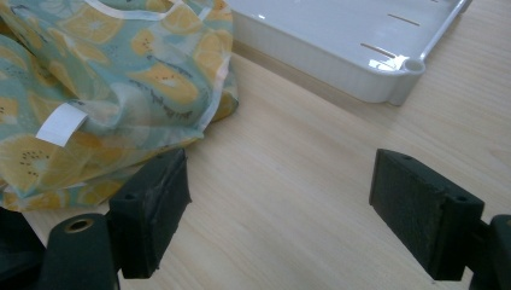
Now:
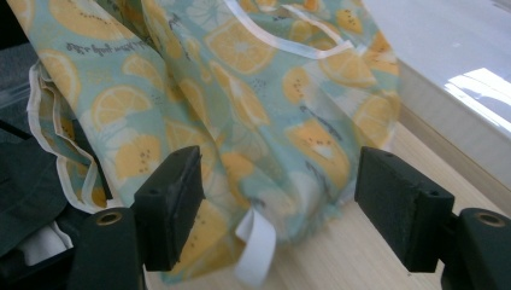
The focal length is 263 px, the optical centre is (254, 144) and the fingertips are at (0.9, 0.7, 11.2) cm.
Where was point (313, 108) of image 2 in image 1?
[163, 57]
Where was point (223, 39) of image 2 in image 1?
[78, 22]
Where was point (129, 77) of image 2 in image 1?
out of view
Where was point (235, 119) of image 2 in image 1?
[91, 76]
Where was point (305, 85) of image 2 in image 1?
[152, 41]
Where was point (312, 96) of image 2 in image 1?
[160, 48]
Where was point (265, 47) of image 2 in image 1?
[115, 20]
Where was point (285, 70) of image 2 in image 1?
[133, 34]
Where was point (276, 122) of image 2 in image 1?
[125, 70]
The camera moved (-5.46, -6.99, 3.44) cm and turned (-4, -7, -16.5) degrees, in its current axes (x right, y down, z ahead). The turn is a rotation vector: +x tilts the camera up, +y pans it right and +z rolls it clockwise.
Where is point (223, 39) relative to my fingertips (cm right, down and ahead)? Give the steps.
In image 1: (78, 22)
Lens distortion: small
Without the rotation = (78, 22) rotated by (4, 7, 16.5) degrees = (157, -32)
Disparity in y = -32 - 39 = -71 px
Pixels from centre = -32 - 144 = -176 px
Depth = (focal length · move down - pixels from centre · move ahead) / disparity = (263 · (-6.99) - (-176) · 3.44) / (-71) = (-1838.37 - (-605.44)) / (-71) = -1232.93 / (-71) = 17.4 cm
Right of the camera = (x - centre x) · depth / focal length = (223 - 254) · 17.4 / 263 = -2.1 cm
Down from the camera = (y - centre y) · depth / focal length = (39 - 144) · 17.4 / 263 = -6.9 cm
Offset = (right, down, depth) - fingertips = (-2.1, -6.9, 17.4) - (0.9, 0.7, 11.2) = (-3.0, -7.6, 6.2) cm
Would the fingertips close on that exact spot? no
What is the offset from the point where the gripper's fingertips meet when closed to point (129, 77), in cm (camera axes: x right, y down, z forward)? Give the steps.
In image 1: out of view, so can't triangulate
Depth by eye ≈ 16.1 cm
Right of the camera = (x - centre x) · depth / focal length = (129 - 254) · 16.1 / 263 = -7.7 cm
Down from the camera = (y - centre y) · depth / focal length = (77 - 144) · 16.1 / 263 = -4.1 cm
Offset = (right, down, depth) - fingertips = (-7.7, -4.1, 16.1) - (0.9, 0.7, 11.2) = (-8.6, -4.8, 4.9) cm
Would the fingertips close on that exact spot? no
